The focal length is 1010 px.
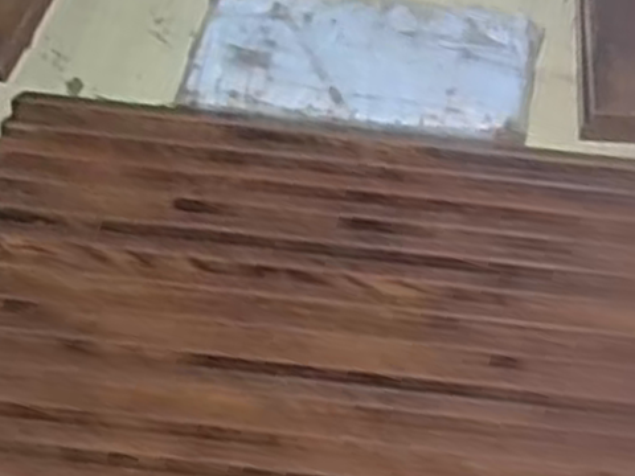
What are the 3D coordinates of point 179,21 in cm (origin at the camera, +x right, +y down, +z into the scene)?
(-9.4, -15.3, 73.5)

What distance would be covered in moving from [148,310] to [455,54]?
0.24 m

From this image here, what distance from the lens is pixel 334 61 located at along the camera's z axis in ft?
2.03

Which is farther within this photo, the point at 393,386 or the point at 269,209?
the point at 269,209

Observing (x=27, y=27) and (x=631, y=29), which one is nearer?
(x=631, y=29)

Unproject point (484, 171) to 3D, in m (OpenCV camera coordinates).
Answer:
(0.097, -0.039, 0.577)

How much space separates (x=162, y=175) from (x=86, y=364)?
0.394 ft

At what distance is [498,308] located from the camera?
523mm

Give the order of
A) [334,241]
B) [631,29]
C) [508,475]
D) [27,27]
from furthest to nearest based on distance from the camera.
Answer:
[27,27] > [631,29] > [334,241] > [508,475]

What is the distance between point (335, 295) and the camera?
537mm

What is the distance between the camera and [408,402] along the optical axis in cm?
50.2

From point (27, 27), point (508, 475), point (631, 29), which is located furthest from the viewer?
point (27, 27)

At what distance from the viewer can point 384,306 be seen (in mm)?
532

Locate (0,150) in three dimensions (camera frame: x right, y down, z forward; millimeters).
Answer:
(-174, -50, 607)

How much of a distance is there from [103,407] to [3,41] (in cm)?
31.4

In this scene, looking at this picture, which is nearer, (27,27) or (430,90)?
(430,90)

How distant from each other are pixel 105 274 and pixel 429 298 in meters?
0.17

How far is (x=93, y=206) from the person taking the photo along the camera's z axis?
1.915ft

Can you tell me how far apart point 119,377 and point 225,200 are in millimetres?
117

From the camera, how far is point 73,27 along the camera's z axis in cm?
74.0

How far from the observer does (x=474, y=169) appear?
0.58m

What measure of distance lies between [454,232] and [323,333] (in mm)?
93

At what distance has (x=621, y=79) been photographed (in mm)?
634
